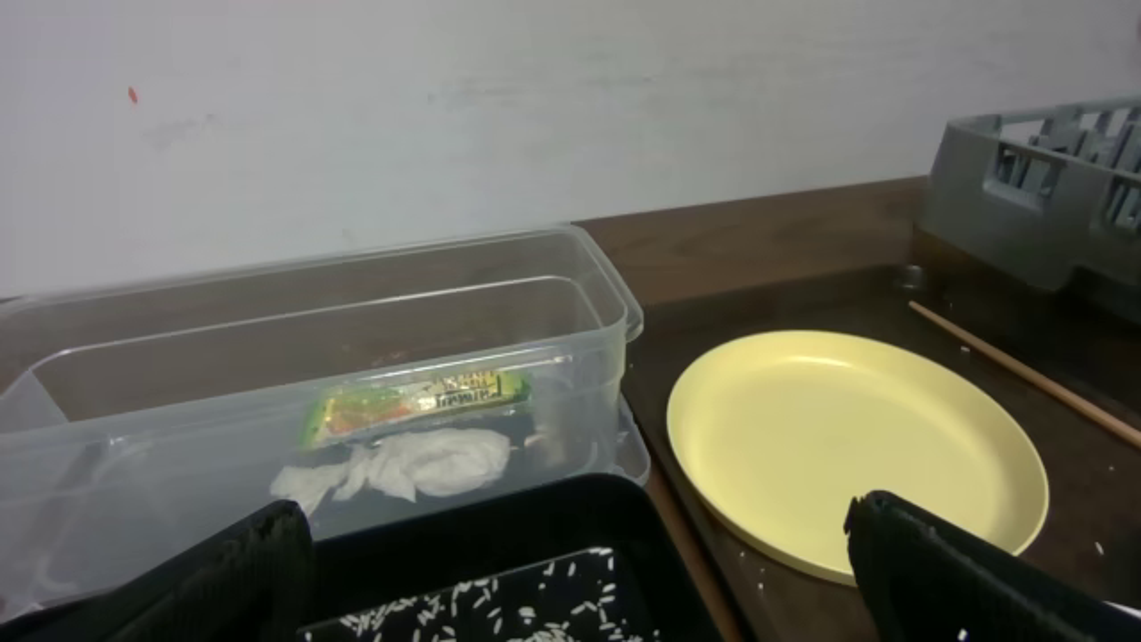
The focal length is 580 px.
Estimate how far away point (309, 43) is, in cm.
49.0
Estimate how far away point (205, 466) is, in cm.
23.6
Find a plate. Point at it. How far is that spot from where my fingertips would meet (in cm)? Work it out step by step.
Where the fingertips would meet: at (569, 526), depth ≈ 9.5 cm
Plate: at (817, 418), depth ≈ 34.3 cm
Ahead = object depth - fingertip depth = 34.3 - 9.5 = 24.8 cm
Right of the fingertips ≈ 14.5 cm
Down from the fingertips ≈ 2.3 cm
Distance = sqrt(ahead^2 + right^2 + down^2) = sqrt(24.8^2 + 14.5^2 + 2.3^2) = 28.8 cm
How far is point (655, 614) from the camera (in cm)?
24.3
